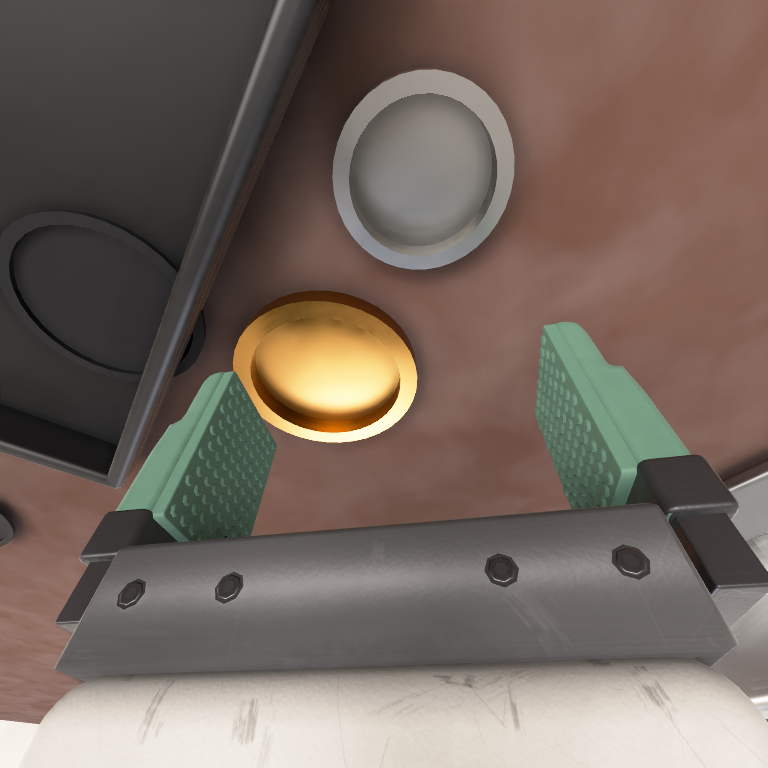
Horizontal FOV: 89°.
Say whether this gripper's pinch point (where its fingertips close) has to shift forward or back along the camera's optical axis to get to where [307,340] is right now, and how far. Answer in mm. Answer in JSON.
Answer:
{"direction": "forward", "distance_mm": 28}

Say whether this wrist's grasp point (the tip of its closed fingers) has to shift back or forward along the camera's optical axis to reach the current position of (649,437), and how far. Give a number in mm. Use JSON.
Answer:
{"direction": "back", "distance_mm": 55}

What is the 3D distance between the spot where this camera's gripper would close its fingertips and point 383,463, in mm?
89

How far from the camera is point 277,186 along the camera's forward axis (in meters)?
0.122

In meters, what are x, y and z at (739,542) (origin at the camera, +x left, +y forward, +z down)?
(-0.055, 0.061, 0.025)

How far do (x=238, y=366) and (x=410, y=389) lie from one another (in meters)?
0.071

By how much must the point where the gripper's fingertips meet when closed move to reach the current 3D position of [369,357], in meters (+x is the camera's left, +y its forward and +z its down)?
(0.009, 0.033, -0.014)

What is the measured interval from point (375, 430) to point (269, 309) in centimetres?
7.3

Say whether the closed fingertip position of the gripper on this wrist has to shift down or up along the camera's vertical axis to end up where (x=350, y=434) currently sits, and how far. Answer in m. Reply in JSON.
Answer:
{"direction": "down", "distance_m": 0.021}

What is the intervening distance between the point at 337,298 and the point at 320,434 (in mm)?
71

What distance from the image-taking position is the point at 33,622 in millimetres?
384

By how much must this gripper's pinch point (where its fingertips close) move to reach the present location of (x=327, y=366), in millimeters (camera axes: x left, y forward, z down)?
(27, 36, -11)

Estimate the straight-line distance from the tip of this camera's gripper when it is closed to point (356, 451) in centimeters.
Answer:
8.2

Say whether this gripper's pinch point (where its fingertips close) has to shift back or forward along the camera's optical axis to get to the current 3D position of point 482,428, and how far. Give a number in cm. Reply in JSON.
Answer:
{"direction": "forward", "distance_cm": 6.0}

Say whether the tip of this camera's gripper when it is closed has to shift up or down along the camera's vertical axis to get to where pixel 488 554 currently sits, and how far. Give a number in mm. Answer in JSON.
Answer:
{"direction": "down", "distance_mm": 23}

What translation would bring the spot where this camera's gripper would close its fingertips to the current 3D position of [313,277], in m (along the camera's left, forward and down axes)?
(0.028, 0.010, -0.042)

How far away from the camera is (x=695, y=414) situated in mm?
182

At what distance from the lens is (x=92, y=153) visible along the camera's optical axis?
0.114 meters

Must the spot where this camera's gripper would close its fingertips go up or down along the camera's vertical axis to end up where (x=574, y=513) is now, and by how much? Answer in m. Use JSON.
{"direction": "down", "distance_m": 0.017}

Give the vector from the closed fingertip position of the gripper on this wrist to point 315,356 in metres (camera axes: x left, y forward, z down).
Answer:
(0.031, 0.033, -0.015)
